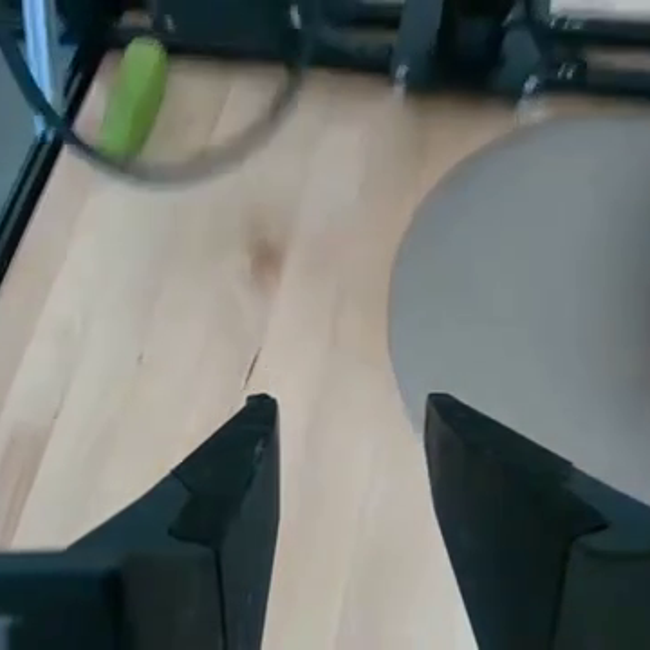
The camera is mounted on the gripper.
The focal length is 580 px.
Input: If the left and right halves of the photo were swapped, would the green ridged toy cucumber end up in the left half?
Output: No.
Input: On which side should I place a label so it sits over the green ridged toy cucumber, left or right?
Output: Left.
